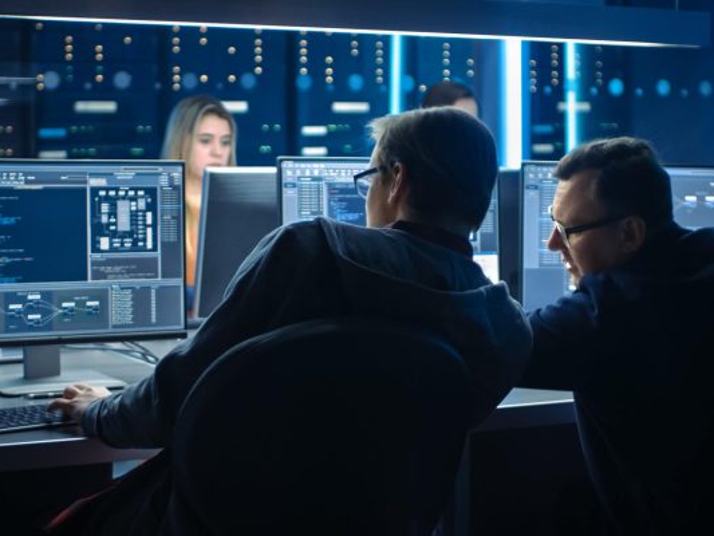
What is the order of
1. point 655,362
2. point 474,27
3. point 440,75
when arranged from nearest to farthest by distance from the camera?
point 655,362, point 474,27, point 440,75

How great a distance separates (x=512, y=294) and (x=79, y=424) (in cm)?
135

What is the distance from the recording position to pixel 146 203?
2238mm

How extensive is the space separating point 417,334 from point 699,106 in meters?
5.01

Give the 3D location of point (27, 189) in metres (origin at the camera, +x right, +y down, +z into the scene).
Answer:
(-0.65, -0.15, 2.15)

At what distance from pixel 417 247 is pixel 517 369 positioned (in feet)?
0.75

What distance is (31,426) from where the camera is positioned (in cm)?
174

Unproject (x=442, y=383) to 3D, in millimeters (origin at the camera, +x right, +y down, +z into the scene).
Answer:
(99, 134, 1270)

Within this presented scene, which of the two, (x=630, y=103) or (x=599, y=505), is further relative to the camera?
(x=630, y=103)

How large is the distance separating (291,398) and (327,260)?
21 cm

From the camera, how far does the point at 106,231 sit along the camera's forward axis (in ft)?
7.24

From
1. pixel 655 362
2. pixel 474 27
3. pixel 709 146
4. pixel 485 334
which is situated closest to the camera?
pixel 485 334

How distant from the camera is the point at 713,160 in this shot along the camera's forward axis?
5.74m

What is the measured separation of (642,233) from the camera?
1874 mm

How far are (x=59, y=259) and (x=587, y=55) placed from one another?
5.49 meters

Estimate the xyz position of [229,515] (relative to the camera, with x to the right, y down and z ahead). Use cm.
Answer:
(-15, 29, 126)

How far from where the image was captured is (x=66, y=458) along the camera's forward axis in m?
1.68

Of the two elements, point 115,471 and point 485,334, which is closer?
point 485,334

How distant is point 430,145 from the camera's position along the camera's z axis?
1.56 meters

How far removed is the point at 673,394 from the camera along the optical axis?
1.72 meters

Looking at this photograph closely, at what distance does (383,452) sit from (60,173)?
3.87ft

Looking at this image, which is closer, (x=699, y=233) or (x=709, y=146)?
(x=699, y=233)

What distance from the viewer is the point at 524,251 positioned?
2.75 m
